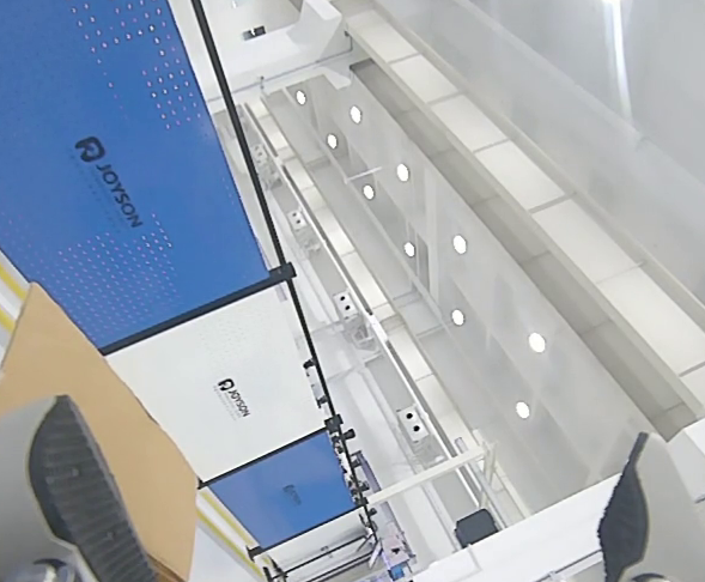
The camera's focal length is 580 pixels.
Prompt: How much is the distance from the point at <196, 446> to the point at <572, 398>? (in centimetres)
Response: about 711.8 centimetres

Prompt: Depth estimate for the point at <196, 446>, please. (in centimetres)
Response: about 346.0 centimetres

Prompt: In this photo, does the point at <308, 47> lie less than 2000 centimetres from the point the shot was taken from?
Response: yes

